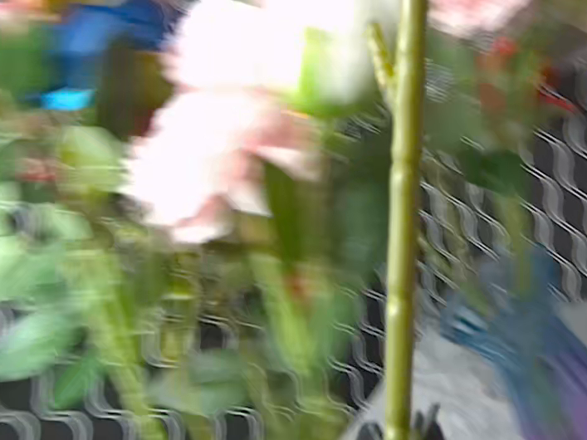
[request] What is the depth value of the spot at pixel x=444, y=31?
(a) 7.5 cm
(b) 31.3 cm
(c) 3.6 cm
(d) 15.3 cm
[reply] (b) 31.3 cm
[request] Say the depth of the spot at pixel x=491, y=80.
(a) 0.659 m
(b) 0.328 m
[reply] (b) 0.328 m
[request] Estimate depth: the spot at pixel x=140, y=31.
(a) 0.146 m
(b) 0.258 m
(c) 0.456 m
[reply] (b) 0.258 m
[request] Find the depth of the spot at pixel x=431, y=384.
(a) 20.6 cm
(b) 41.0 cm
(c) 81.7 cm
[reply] (c) 81.7 cm
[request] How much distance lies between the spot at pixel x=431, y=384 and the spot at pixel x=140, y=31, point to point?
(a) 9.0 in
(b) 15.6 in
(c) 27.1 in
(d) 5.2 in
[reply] (c) 27.1 in
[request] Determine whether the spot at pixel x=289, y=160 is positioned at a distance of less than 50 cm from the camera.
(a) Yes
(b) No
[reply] (a) Yes
